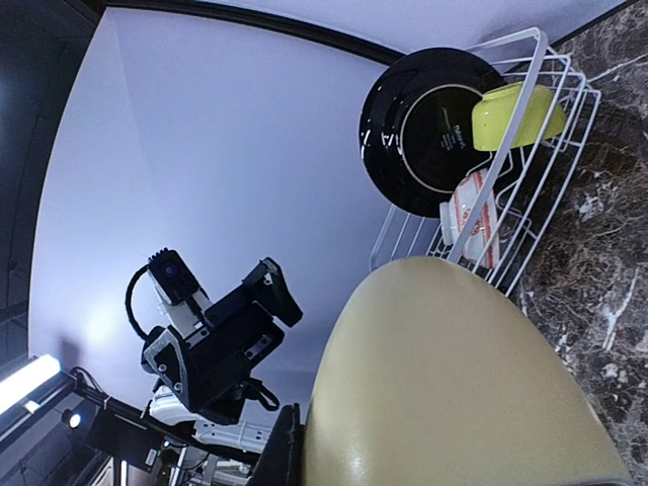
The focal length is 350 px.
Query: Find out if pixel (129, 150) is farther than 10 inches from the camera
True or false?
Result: True.
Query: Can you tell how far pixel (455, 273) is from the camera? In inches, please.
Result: 4.4
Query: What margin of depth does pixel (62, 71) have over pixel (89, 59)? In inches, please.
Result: 62.4
